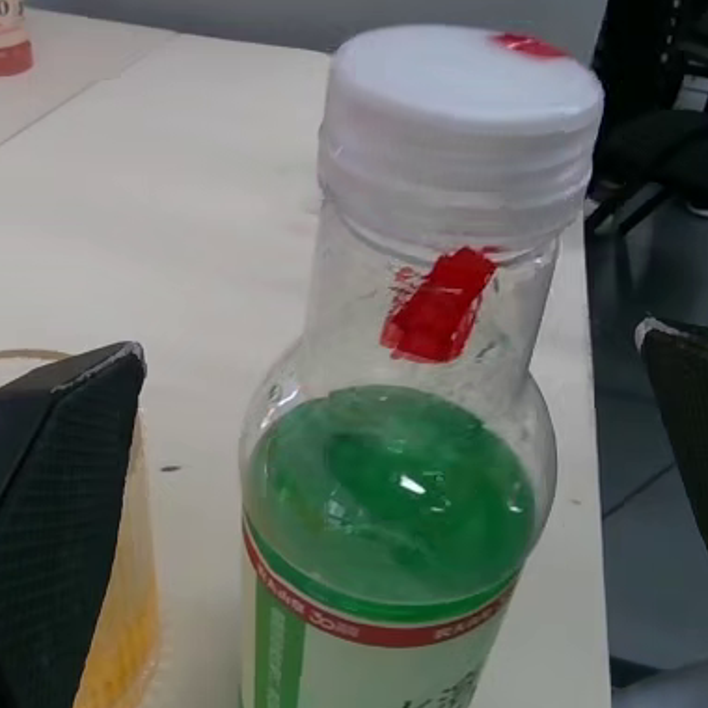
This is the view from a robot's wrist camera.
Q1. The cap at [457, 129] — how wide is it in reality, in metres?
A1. 0.037m

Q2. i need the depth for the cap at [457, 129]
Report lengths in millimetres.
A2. 91mm

